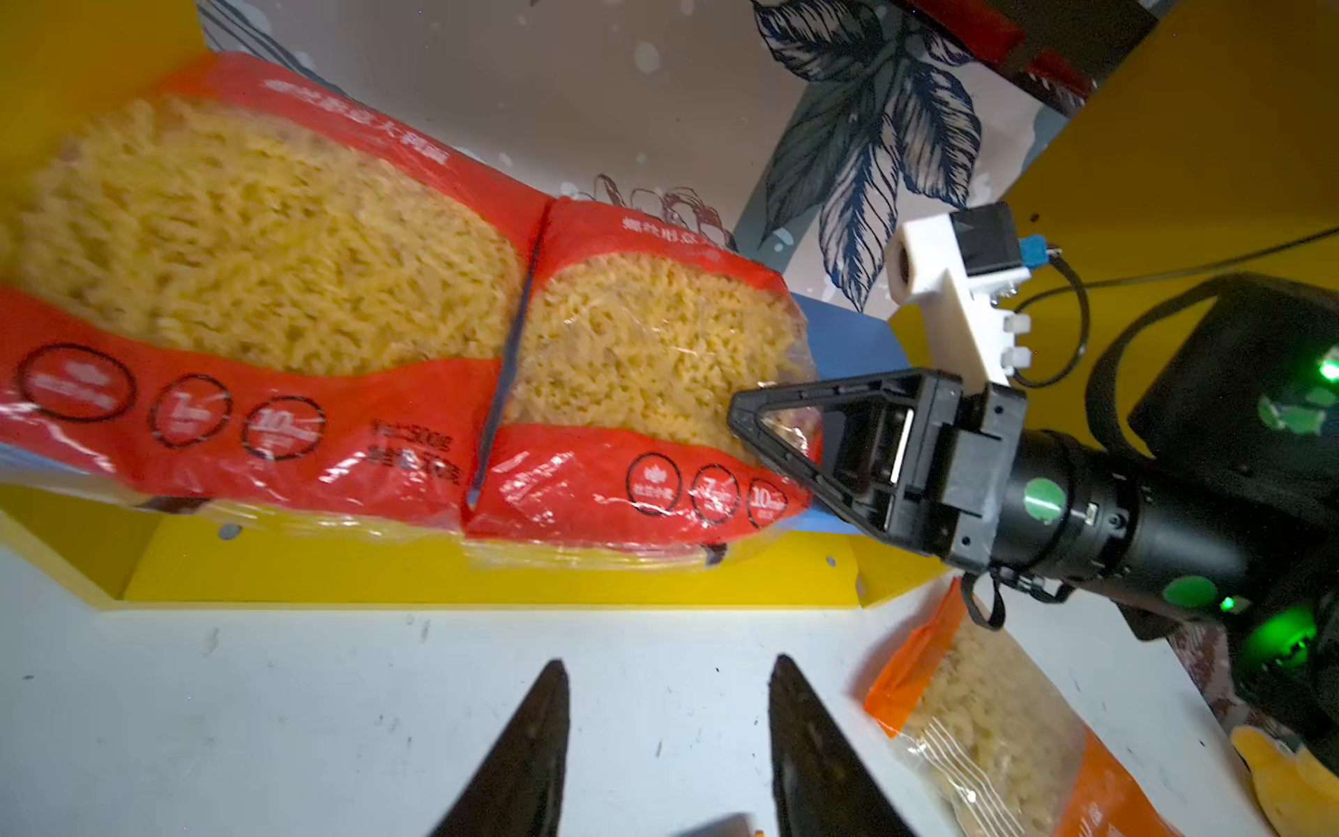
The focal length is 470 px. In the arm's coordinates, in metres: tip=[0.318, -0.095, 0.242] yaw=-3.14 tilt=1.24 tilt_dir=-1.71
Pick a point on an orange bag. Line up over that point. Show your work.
Orange bag: pixel (964, 702)
Where the gripper would land: (498, 797)
Offset right in the image: about 0.323 m
Offset up in the image: about 0.060 m
Image right, in the arm's axes = (cos(yaw), sin(yaw)) = (cos(-3.14), sin(-3.14)) = (-1.000, -0.002)
Image up, in the arm's axes = (-sin(yaw), cos(yaw)) = (0.002, -1.000)
Move = offset right * image right + offset up * image up = 0.323 * (-1.000, -0.002) + 0.060 * (0.002, -1.000) = (-0.323, -0.061) m
Goal = tip + move = (0.318, -0.095) + (-0.323, -0.061) = (-0.005, -0.156) m
Distance to move = sqrt((-0.323)^2 + (-0.061)^2) = 0.329 m
Lined up already (within 0.02 m)? 0.329 >= 0.02, so no
